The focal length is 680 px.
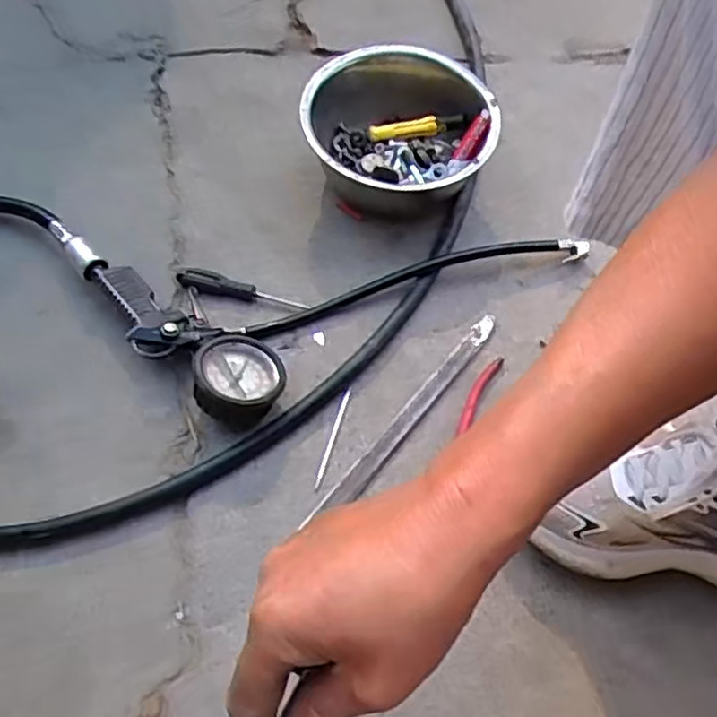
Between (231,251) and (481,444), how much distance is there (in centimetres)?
43.1

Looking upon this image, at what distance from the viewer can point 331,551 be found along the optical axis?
26.1cm

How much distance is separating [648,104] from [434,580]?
0.312 metres

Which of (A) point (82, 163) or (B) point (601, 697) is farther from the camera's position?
(A) point (82, 163)

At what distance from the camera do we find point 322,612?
24.4 cm

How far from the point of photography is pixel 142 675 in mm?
475

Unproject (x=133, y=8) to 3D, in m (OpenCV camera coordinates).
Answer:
(-0.291, -0.454, 0.880)

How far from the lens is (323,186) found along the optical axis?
677mm

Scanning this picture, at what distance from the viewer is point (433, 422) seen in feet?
1.873

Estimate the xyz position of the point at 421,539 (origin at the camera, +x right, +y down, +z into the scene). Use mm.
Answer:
(23, 66, 246)

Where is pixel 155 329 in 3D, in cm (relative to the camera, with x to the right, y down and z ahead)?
(-16.8, -2.4, 55.9)

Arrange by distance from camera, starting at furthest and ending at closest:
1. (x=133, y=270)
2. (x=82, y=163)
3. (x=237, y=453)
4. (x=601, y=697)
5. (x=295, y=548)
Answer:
1. (x=82, y=163)
2. (x=133, y=270)
3. (x=237, y=453)
4. (x=601, y=697)
5. (x=295, y=548)

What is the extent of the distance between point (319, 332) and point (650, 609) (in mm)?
344

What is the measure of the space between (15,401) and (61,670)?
0.218 m

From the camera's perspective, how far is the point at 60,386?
57.5 cm

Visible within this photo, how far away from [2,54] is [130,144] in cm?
18.0

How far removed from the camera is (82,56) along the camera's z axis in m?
0.733

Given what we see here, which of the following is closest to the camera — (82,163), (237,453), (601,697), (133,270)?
(601,697)

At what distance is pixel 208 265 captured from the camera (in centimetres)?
62.2

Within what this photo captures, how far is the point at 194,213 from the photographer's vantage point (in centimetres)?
65.4

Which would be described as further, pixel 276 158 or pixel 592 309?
pixel 276 158

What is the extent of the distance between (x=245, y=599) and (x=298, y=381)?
0.597ft

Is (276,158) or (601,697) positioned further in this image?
(276,158)
